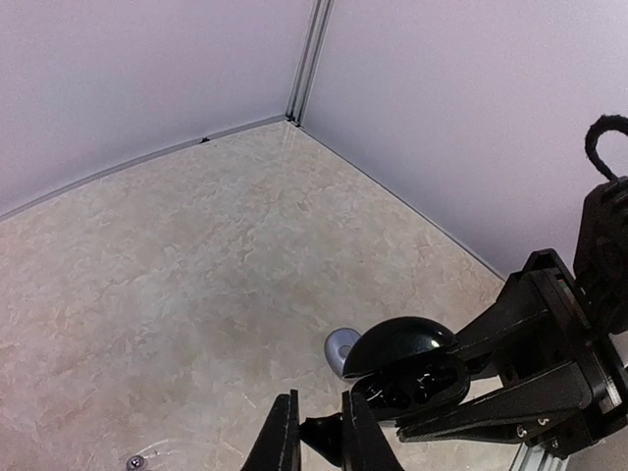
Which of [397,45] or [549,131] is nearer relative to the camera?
[549,131]

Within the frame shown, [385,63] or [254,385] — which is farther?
[385,63]

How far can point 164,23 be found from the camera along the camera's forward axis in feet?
1.413

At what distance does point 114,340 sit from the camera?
0.320m

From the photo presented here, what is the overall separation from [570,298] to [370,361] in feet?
0.333

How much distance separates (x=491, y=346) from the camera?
13.4 centimetres

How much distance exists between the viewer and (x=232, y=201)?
0.517 metres

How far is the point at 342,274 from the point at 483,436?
34.4cm

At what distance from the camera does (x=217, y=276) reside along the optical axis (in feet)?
1.363

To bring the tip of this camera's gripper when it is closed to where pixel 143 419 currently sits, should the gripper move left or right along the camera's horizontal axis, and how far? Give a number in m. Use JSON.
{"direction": "left", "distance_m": 0.166}

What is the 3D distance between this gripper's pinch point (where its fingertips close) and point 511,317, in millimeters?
95

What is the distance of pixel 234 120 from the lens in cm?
69.0

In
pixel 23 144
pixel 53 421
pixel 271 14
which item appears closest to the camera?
pixel 53 421

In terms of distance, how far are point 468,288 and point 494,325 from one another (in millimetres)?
411

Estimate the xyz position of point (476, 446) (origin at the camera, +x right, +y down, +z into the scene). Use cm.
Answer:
(18.8, 24.6, 32.3)

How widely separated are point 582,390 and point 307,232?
431mm

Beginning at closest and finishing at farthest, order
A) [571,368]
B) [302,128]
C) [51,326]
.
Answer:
1. [571,368]
2. [51,326]
3. [302,128]

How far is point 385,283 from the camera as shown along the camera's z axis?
0.476 metres

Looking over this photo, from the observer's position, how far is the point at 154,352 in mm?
326

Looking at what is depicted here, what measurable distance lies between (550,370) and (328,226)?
43.1 cm

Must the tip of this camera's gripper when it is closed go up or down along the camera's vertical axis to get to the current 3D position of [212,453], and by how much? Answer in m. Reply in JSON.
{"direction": "down", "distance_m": 0.152}

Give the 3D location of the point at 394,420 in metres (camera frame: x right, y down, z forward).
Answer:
(0.031, 0.071, 0.118)

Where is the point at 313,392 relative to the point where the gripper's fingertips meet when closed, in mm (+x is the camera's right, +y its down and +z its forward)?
(-3, 114, 247)

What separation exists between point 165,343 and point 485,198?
0.566 metres

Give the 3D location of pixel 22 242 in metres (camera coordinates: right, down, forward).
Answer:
(-0.405, 0.009, 0.359)

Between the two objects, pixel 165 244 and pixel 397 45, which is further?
pixel 397 45

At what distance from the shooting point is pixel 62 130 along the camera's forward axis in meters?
0.415
